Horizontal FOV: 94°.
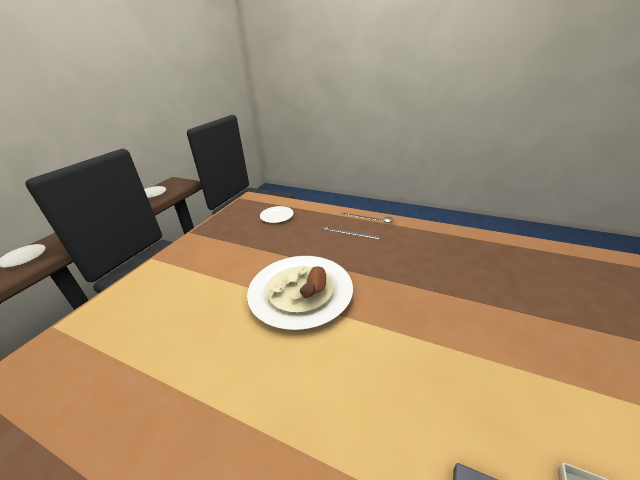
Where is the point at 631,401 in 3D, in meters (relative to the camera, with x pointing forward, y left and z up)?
(0.579, -0.600, -0.311)

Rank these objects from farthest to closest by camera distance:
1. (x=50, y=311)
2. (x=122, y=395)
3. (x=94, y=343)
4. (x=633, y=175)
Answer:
1. (x=633, y=175)
2. (x=50, y=311)
3. (x=94, y=343)
4. (x=122, y=395)

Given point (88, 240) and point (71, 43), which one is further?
point (71, 43)

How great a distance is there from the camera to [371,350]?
698 mm

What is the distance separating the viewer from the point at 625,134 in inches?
79.03

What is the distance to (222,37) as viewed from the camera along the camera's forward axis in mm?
2503

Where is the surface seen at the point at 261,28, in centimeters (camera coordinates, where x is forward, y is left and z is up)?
(259.9, 50.6, 182.8)

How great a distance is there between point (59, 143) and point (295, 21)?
76.39 inches

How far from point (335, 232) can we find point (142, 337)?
68.4 centimetres

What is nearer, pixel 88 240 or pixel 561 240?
pixel 88 240

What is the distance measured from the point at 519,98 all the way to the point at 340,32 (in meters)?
1.425

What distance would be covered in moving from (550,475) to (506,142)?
7.830 feet

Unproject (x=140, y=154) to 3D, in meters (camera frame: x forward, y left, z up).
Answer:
(2.048, 1.222, 0.582)

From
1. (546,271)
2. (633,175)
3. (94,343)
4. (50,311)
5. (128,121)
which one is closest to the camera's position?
(94,343)

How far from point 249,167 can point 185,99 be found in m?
0.970

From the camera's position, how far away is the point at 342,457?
52.3 cm

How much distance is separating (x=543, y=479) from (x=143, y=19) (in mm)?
2705

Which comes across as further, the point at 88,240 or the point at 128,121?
the point at 128,121

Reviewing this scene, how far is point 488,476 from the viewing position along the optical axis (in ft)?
1.549

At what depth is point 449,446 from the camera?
0.529 m

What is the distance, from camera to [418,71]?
229.7 cm

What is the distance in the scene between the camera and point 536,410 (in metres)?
0.572

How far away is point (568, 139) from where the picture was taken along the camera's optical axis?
2.144 metres
